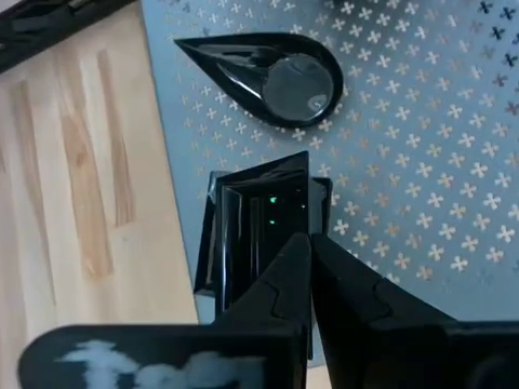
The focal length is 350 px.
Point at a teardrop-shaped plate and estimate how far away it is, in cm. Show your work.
Location: (275, 69)
Endpoints: (258, 33), (261, 118)
Apparent size = sqrt((261 - 258)^2 + (118 - 33)^2) = 85 px
Real size ≈ 4.6 cm
Distance = focal length * real size / apparent size = 350 * 4.6 / 85 = 18.9 cm
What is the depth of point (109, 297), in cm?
39.4
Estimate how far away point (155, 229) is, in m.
0.394
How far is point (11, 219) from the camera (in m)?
0.452
